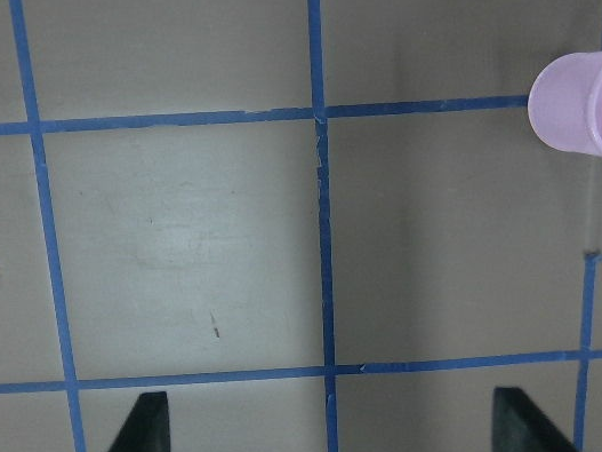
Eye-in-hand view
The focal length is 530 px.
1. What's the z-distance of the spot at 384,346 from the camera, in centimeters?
49.8 centimeters
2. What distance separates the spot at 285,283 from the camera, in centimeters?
48.0 centimeters
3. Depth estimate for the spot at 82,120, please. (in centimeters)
43.6 centimeters
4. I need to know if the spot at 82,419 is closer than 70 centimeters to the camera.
Yes
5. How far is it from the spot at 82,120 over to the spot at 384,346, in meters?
0.334 meters
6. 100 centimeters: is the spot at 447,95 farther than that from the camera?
No
